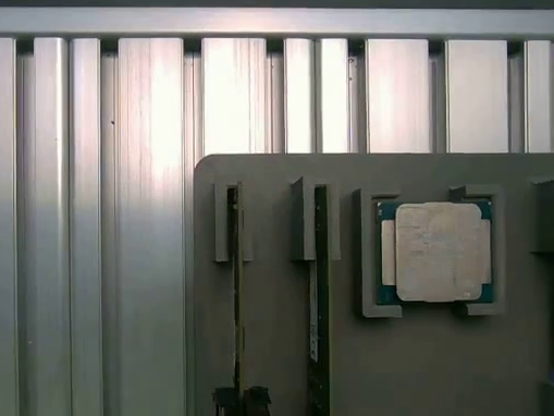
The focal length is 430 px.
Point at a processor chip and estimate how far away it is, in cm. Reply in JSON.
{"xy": [438, 252], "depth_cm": 18.5}
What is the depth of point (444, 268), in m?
0.19
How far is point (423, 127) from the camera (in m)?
0.21
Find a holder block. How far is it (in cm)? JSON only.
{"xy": [416, 382], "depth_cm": 19.8}
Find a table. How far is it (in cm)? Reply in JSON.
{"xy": [90, 272], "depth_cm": 20.3}
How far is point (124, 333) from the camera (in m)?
0.20
